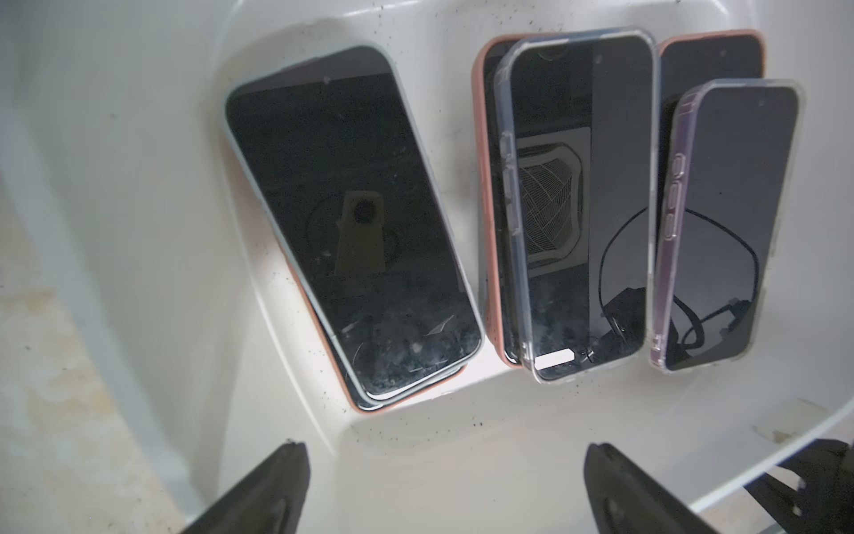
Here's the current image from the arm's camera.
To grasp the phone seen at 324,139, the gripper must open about 2.8 in.
